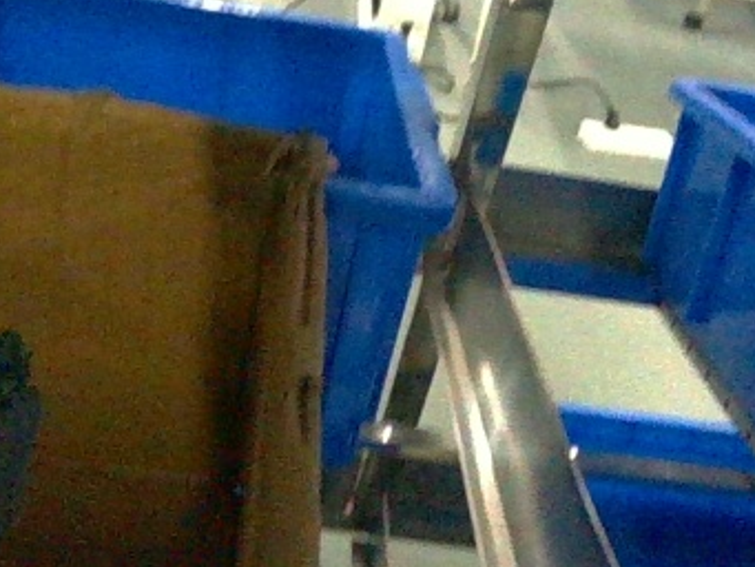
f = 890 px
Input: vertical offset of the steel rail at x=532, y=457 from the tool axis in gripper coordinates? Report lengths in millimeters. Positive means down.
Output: 309
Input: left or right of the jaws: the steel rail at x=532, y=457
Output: right
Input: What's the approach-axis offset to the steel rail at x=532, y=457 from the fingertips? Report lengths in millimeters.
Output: 260
